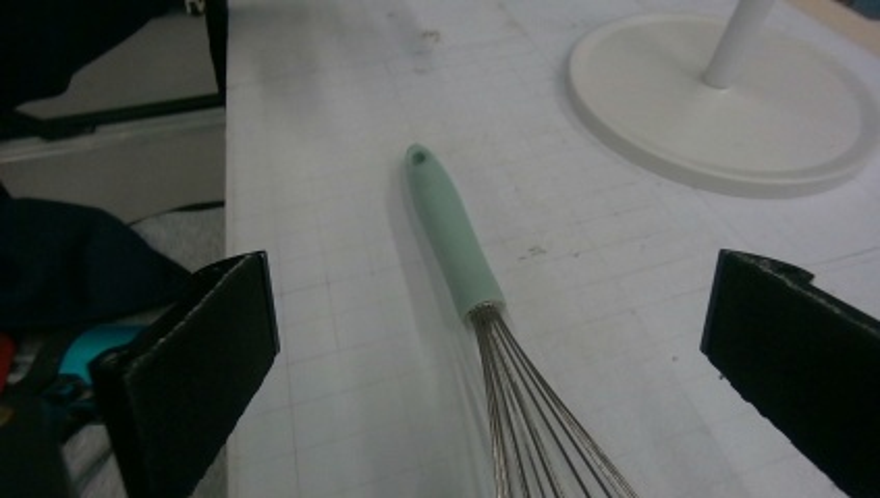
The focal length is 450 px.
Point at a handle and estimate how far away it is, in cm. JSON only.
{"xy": [472, 285], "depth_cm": 20.0}
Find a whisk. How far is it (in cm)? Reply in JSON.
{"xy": [551, 461], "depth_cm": 18.0}
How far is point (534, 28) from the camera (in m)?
0.391
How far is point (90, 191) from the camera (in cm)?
113.6
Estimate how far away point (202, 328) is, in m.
0.068
